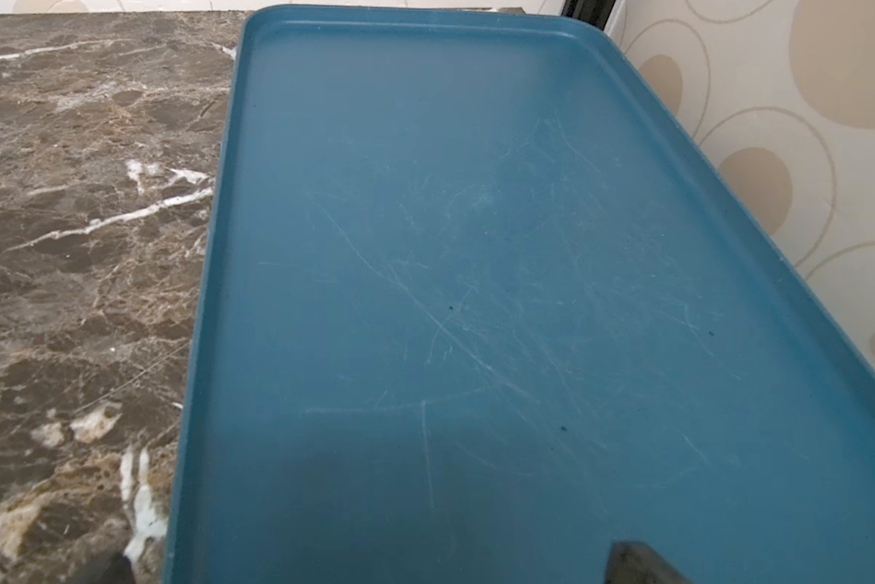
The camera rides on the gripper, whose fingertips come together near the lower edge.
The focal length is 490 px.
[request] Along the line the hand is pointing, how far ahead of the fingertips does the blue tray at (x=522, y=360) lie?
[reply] 11cm.
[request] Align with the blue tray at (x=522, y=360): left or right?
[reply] Right.
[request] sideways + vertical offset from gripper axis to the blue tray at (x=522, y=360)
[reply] Right: 6cm; down: 3cm.
